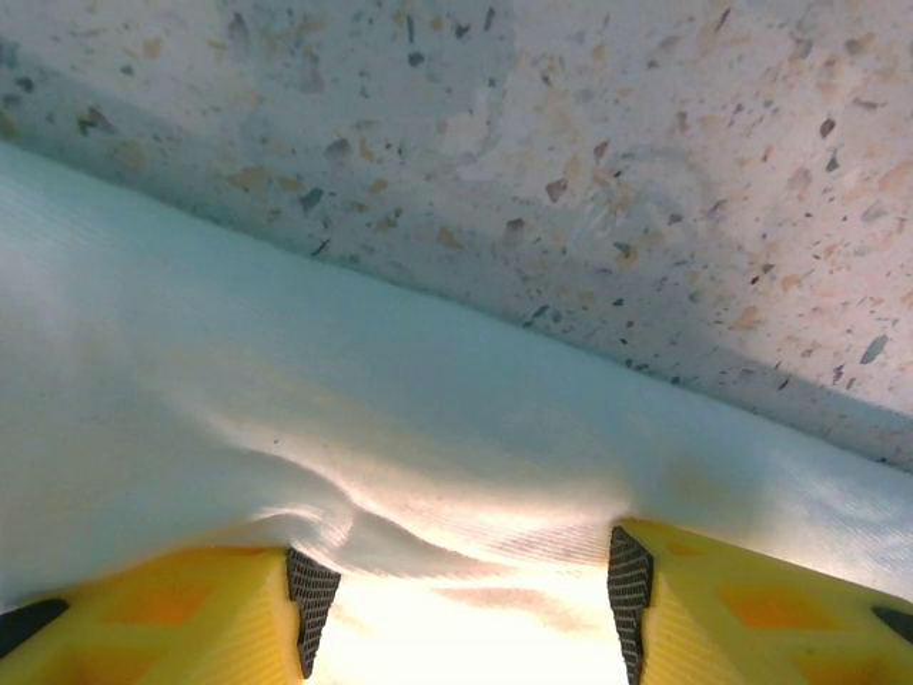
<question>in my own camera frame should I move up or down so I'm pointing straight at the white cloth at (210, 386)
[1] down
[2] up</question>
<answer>2</answer>
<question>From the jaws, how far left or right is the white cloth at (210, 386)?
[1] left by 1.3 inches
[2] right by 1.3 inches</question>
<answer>1</answer>
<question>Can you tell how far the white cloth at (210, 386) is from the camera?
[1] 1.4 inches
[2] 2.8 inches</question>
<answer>2</answer>
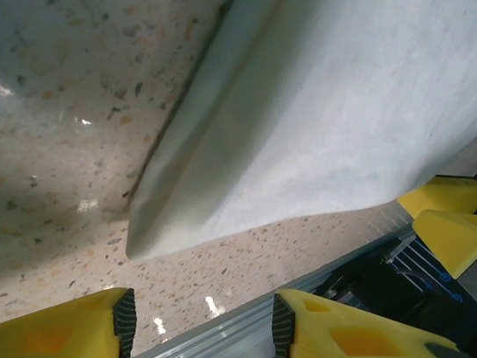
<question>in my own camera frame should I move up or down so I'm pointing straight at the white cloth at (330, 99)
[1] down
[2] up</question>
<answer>2</answer>
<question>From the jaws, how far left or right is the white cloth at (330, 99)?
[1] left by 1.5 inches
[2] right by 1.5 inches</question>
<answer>2</answer>
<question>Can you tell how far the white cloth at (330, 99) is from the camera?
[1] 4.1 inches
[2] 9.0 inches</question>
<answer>1</answer>
